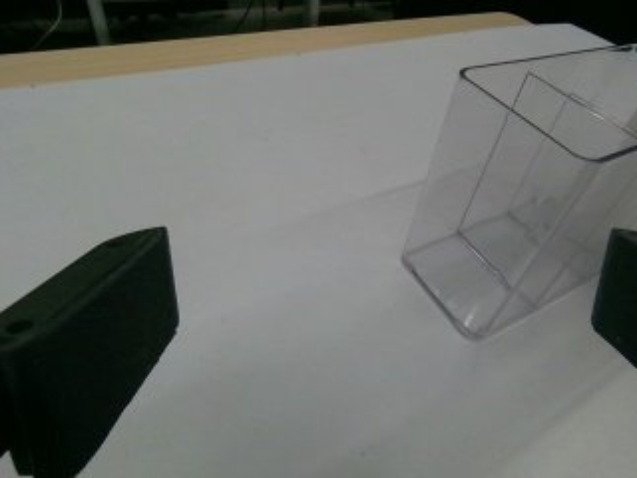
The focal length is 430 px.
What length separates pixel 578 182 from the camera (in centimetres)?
12.6

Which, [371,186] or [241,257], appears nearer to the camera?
[241,257]

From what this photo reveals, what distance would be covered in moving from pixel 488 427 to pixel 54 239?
212mm

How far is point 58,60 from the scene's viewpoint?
0.372 metres

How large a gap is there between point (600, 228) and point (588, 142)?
0.168 feet

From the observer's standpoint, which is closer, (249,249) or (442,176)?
(442,176)

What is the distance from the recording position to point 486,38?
0.454m

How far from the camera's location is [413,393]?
0.574 feet

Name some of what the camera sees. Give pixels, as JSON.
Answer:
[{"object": "clear container", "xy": [542, 190]}]

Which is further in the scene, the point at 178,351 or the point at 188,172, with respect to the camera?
the point at 188,172

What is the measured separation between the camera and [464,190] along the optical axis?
167 millimetres

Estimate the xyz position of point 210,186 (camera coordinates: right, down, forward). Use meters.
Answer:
(-0.061, -0.030, 0.252)

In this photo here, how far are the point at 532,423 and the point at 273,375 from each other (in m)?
0.107

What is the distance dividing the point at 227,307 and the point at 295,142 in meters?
0.134

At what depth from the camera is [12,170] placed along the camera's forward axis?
247 millimetres

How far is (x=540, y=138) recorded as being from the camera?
0.129m

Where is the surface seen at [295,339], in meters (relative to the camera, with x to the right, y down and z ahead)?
(-0.009, 0.043, 0.188)

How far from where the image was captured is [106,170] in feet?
0.828
